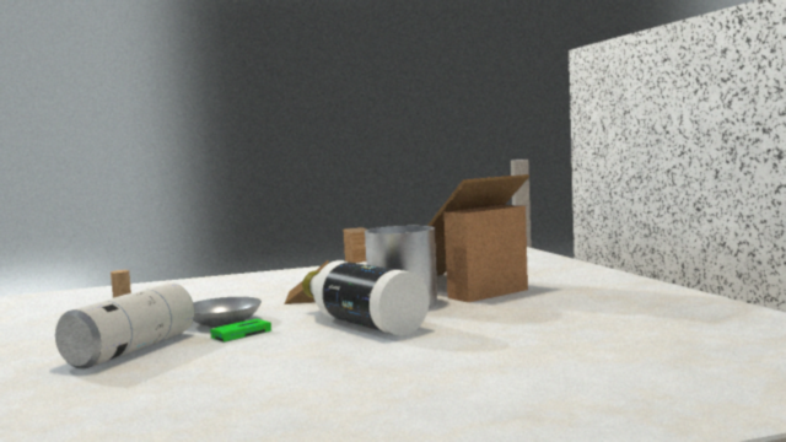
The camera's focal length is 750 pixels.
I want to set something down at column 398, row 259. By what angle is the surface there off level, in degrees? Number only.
90

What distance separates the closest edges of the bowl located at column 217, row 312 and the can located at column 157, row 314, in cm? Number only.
0.7

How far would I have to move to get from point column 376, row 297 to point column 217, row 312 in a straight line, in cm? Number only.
18.0

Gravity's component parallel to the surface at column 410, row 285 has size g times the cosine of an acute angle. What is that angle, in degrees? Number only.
0

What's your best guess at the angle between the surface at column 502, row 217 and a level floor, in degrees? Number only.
90

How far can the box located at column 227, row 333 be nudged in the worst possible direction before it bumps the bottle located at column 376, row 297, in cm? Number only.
5.4

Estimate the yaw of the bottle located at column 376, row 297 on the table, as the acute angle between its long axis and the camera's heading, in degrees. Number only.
37

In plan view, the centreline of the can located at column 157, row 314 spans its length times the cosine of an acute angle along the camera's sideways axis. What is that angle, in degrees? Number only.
66

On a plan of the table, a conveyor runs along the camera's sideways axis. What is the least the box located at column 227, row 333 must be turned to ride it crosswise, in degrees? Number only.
48

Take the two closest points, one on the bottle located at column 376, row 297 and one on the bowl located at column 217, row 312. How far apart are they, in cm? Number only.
4.7

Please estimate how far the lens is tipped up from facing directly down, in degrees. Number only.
84

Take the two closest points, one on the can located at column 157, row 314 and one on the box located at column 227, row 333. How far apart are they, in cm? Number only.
2.7

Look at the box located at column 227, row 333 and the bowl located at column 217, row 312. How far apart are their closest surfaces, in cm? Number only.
1.5

